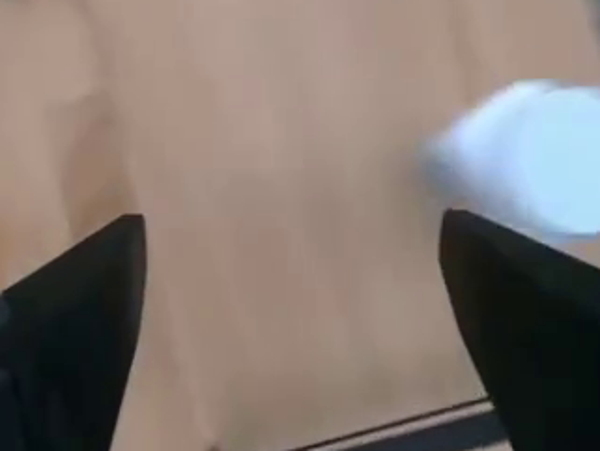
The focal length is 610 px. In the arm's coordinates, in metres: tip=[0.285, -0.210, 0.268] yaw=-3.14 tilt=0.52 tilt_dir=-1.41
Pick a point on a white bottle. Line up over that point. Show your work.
White bottle: at (548, 161)
Spot straight below the gripper: (297, 247)
Gap right in the image ≈ 0.064 m
Gap up in the image ≈ 0.022 m
Image right, in the arm's axes = (cos(yaw), sin(yaw)) = (cos(-3.14), sin(-3.14)) = (-1.000, -0.002)
Image up, in the arm's axes = (-sin(yaw), cos(yaw)) = (0.002, -1.000)
Move = gap right × image right + gap up × image up = 0.064 × (-1.000, -0.002) + 0.022 × (0.002, -1.000) = (-0.064, -0.022) m
Goal = tip + move = (0.285, -0.210) + (-0.064, -0.022) = (0.221, -0.232) m
Length of the move = √((-0.064)² + (-0.022)²) = 0.068 m
Lined up before moving (within 0.02 m)? 0.068 ≥ 0.02, so no
